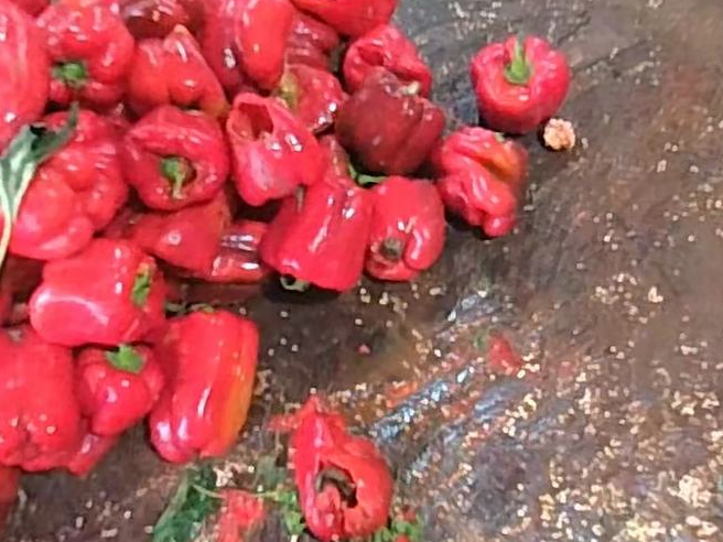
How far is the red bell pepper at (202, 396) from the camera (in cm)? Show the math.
Edges: (208, 309), (187, 463)
Real size: about 12.9 cm
Size in the image = sqrt((208 - 187)^2 + (463 - 309)^2) = 155 px
Focal length: about 770 px
Depth = focal length * real size / size in the image = 770 * 12.9 / 155 = 64.1 cm
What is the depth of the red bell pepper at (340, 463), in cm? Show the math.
Edges: (315, 400), (353, 540)
Real size: about 11.7 cm
Size in the image = sqrt((353 - 315)^2 + (540 - 400)^2) = 145 px
Depth = focal length * real size / size in the image = 770 * 11.7 / 145 = 62.1 cm
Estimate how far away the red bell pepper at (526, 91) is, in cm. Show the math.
Edges: (470, 82), (570, 82)
Real size: about 9.9 cm
Size in the image = 570 - 470 = 100 px
Depth = focal length * real size / size in the image = 770 * 9.9 / 100 = 76.2 cm
